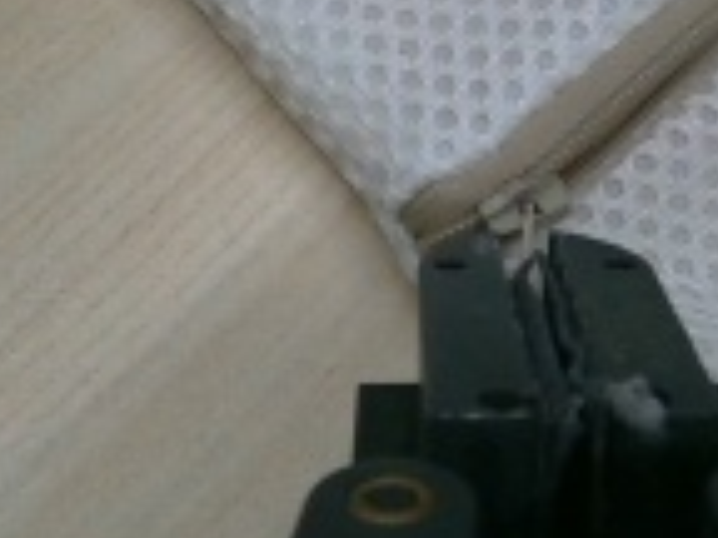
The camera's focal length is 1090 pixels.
Depth estimate for the spot at pixel (241, 430), please. [meters] Answer in a sentence.
=> It's roughly 0.125 metres from the lens.
Depth estimate for the spot at pixel (311, 171), please. [meters] Answer in a sentence.
=> It's roughly 0.135 metres from the lens.
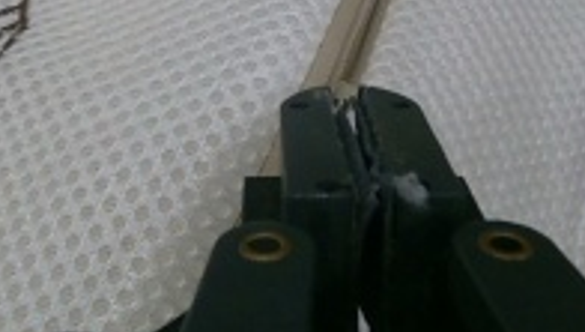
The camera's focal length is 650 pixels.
Depth estimate for the spot at pixel (296, 237), please. [meters] Answer in a sentence.
=> It's roughly 0.074 metres from the lens.
Depth estimate for the spot at pixel (192, 127), please. [meters] Answer in a sentence.
=> It's roughly 0.144 metres from the lens.
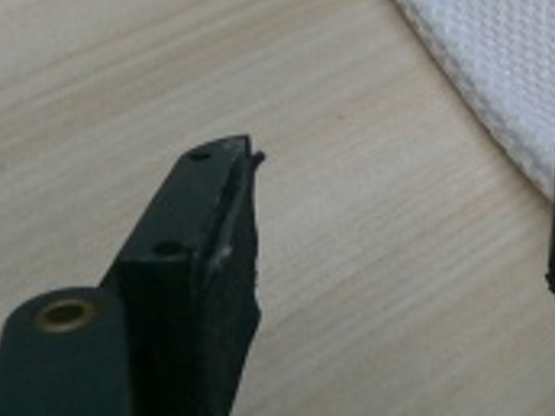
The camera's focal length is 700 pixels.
Depth estimate for the spot at pixel (292, 401), please. [meters] Answer in a sentence.
=> It's roughly 0.139 metres from the lens.
Depth estimate for the spot at pixel (79, 27), please. [meters] Answer in a sentence.
=> It's roughly 0.171 metres from the lens.
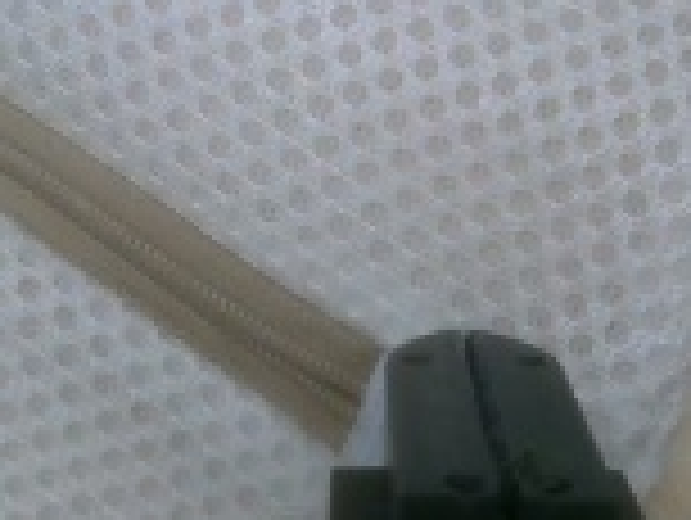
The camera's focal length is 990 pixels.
Depth estimate for the spot at pixel (205, 463), please. [meters] Answer in a sentence.
=> It's roughly 0.097 metres from the lens.
Depth estimate for the spot at pixel (372, 314), please. [meters] Answer in a sentence.
=> It's roughly 0.098 metres from the lens.
